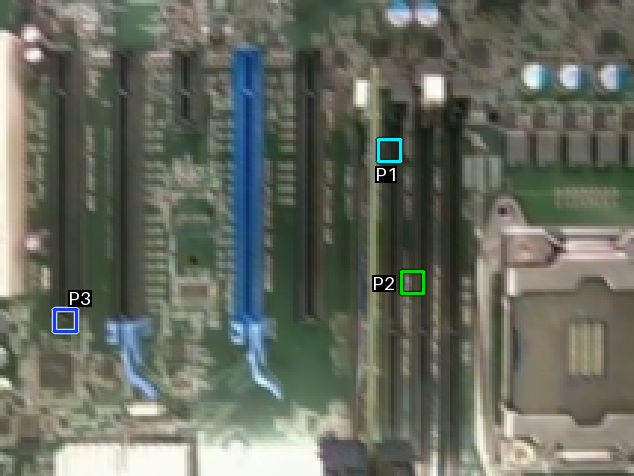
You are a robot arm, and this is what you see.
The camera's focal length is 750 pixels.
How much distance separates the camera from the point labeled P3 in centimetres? 25.6 cm
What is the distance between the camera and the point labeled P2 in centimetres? 25.3 cm
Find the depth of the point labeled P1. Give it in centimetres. 25.0 cm
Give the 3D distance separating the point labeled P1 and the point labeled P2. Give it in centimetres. 4.5 cm
